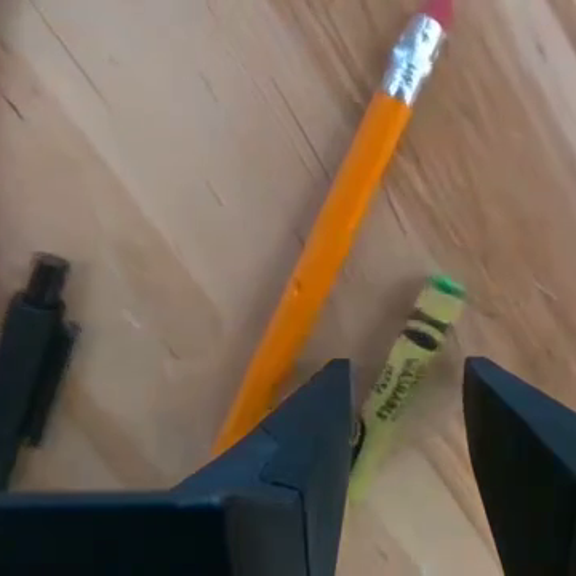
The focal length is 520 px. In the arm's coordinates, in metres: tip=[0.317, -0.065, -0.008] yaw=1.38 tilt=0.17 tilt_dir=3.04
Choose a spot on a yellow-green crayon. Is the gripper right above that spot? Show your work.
Yellow-green crayon: pixel (408, 372)
Where the gripper would land: (406, 375)
Offset right in the picture ≈ 0.001 m
Offset up in the picture ≈ 0.000 m
Picture right, in the arm's axes = (cos(yaw), sin(yaw)) = (cos(1.38), sin(1.38)) = (0.190, 0.982)
Picture up, in the arm's axes = (-sin(yaw), cos(yaw)) = (-0.982, 0.190)
Move = offset right × picture right + offset up × picture up = 0.001 × (0.190, 0.982) + 0.000 × (-0.982, 0.190) = (0.000, 0.001) m
New position = tip + move = (0.317, -0.065) + (0.000, 0.001) = (0.317, -0.064) m
Length of the move = √(0.000² + 0.001²) = 0.001 m
Lined up (within 0.02 m)? 0.001 < 0.02, so yes
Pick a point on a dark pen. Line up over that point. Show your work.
Dark pen: pixel (18, 372)
Where the gripper would land: (406, 375)
Offset right in the picture ≈ -0.080 m
Offset up in the picture ≈ 0.002 m
Picture right, in the arm's axes = (cos(yaw), sin(yaw)) = (cos(1.38), sin(1.38)) = (0.190, 0.982)
Picture up, in the arm's axes = (-sin(yaw), cos(yaw)) = (-0.982, 0.190)
Move = offset right × picture right + offset up × picture up = -0.080 × (0.190, 0.982) + 0.002 × (-0.982, 0.190) = (-0.017, -0.078) m
New position = tip + move = (0.317, -0.065) + (-0.017, -0.078) = (0.300, -0.143) m
Length of the move = √((-0.017)² + (-0.078)²) = 0.080 m
Already lined up (within 0.02 m)? 0.080 ≥ 0.02, so no
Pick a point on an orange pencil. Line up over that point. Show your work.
Orange pencil: pixel (335, 240)
Where the gripper would land: (406, 375)
Offset right in the picture ≈ -0.015 m
Offset up in the picture ≈ 0.029 m
Picture right, in the arm's axes = (cos(yaw), sin(yaw)) = (cos(1.38), sin(1.38)) = (0.190, 0.982)
Picture up, in the arm's axes = (-sin(yaw), cos(yaw)) = (-0.982, 0.190)
Move = offset right × picture right + offset up × picture up = -0.015 × (0.190, 0.982) + 0.029 × (-0.982, 0.190) = (-0.031, -0.009) m
New position = tip + move = (0.317, -0.065) + (-0.031, -0.009) = (0.286, -0.074) m
Length of the move = √((-0.031)² + (-0.009)²) = 0.032 m
Already lined up (within 0.02 m)? 0.032 ≥ 0.02, so no
